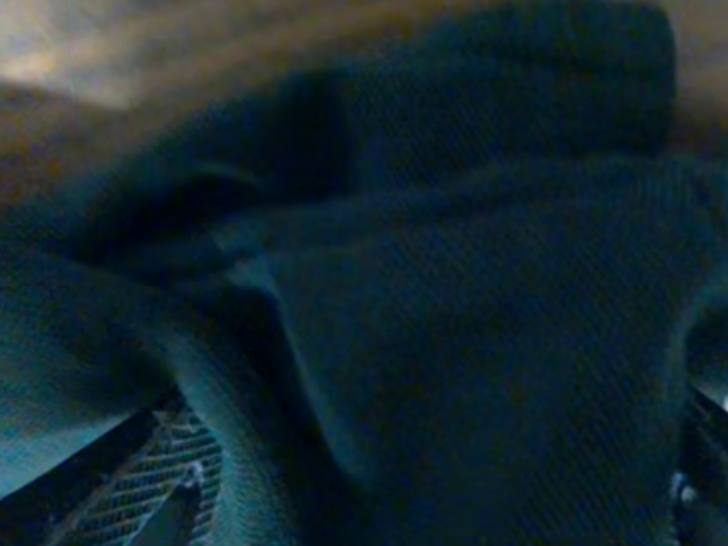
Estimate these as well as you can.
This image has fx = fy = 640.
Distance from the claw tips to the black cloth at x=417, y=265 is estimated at 1.3 inches.
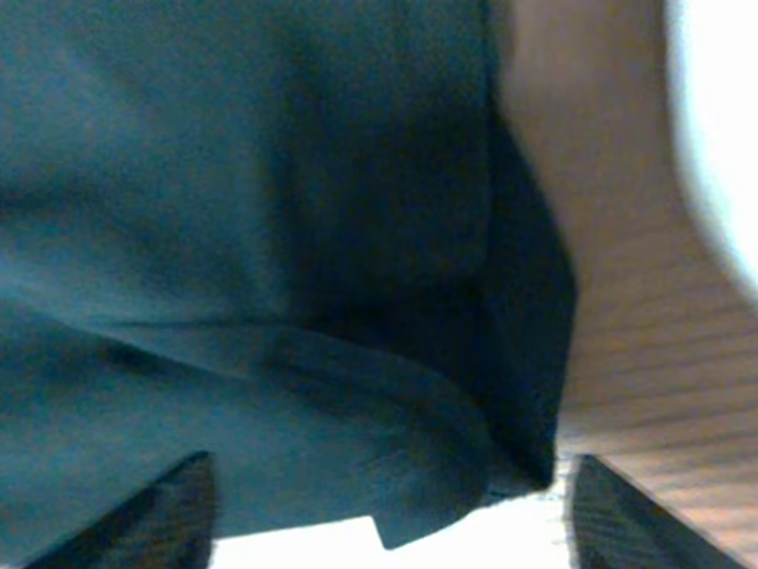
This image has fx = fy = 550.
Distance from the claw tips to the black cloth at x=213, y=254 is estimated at 3.0 inches.
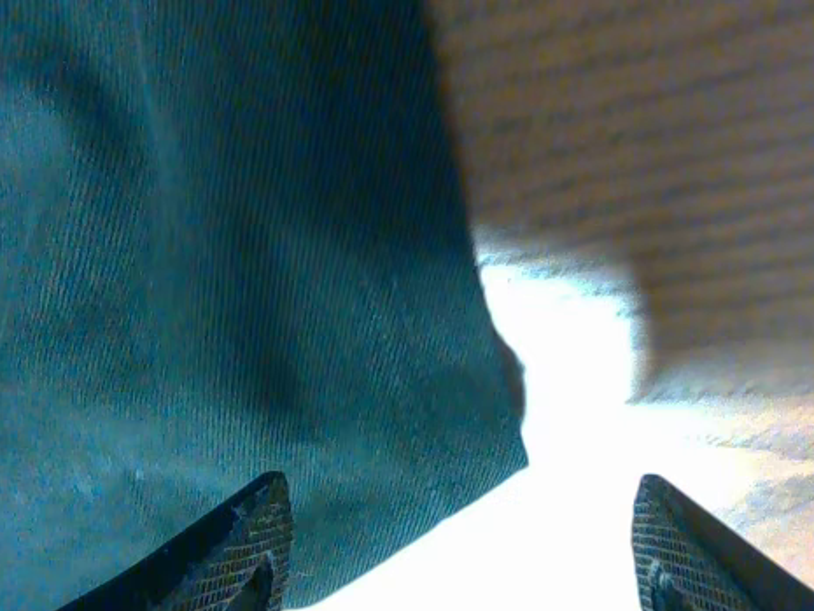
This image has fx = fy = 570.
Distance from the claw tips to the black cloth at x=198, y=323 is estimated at 2.4 inches.
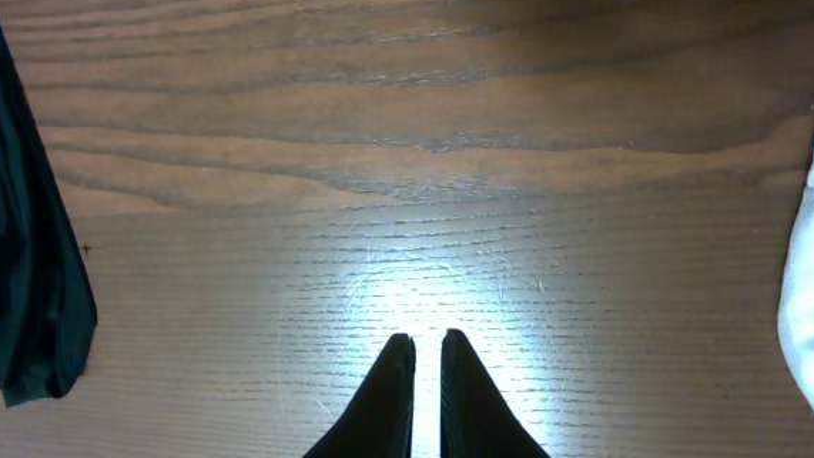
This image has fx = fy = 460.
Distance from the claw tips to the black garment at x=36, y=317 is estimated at 9.8 inches.
